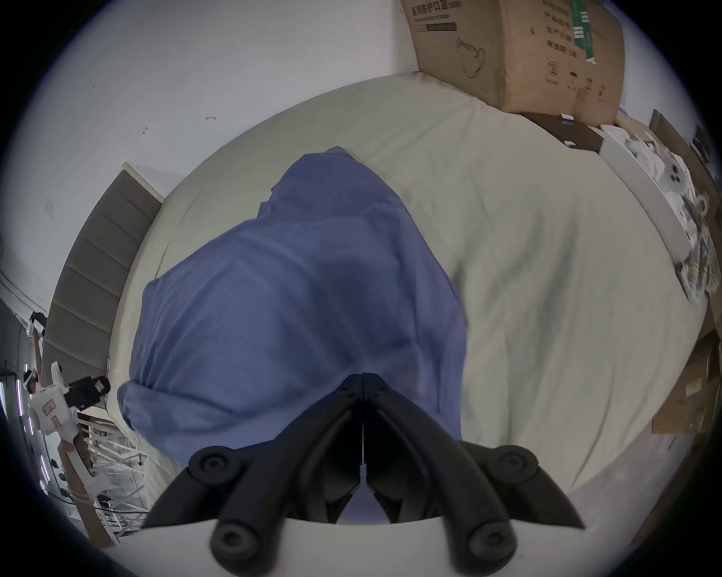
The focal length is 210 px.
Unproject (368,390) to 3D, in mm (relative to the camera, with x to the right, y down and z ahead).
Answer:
(3, 44, 86)

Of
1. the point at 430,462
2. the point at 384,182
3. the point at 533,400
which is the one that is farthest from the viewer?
the point at 384,182

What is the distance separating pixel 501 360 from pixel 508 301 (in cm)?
5.3

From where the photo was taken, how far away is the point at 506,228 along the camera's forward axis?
0.188 metres

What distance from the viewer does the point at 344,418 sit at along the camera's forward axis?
0.237 ft

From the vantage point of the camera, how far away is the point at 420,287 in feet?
0.631

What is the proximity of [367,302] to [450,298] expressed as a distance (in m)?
0.077

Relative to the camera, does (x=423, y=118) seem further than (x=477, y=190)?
Yes

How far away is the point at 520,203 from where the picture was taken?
0.194 metres

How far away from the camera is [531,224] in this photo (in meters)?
0.180

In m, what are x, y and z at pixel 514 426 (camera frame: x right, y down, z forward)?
(0.122, 0.109, 0.117)

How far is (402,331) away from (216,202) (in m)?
0.511

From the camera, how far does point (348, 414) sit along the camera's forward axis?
0.074m

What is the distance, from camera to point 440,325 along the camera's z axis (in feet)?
0.570

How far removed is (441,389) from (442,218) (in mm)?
171

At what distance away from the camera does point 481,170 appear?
0.229 metres

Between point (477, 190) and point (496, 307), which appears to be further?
point (477, 190)

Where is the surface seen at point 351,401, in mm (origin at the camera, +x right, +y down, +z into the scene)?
(-4, 46, 79)

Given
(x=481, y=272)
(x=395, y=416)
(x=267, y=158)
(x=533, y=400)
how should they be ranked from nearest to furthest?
(x=395, y=416) → (x=533, y=400) → (x=481, y=272) → (x=267, y=158)

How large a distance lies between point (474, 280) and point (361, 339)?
0.385 feet

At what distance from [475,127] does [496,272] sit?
305 mm

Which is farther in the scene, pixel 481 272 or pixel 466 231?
pixel 466 231

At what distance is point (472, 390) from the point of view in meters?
0.141
